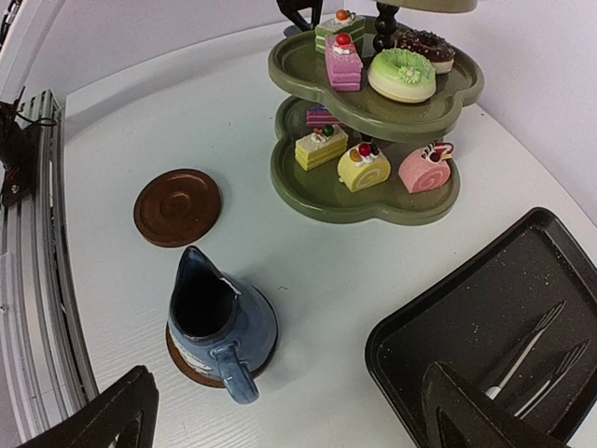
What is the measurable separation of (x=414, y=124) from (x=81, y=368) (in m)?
0.401

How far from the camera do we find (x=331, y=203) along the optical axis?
370 millimetres

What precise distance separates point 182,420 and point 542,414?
0.374 m

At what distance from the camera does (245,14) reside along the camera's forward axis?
626mm

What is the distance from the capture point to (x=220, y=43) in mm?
613

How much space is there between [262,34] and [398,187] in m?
0.496

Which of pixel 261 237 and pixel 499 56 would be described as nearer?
pixel 261 237

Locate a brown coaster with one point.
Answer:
(181, 364)

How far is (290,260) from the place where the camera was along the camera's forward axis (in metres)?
0.338

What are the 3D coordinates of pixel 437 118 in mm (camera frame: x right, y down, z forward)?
(131, -95, 256)

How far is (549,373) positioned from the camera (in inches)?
10.01

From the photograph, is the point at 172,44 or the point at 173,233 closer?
the point at 173,233

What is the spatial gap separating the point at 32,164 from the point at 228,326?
1.500 ft

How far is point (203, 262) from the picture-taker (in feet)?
0.761

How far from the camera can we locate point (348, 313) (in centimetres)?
30.7

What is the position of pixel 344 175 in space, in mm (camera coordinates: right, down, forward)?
(62, -58, 370)

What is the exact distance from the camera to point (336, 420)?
250 mm

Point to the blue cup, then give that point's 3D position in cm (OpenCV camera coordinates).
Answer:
[219, 323], at (-5.3, 7.3, 22.5)

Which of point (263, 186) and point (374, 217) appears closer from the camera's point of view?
point (374, 217)
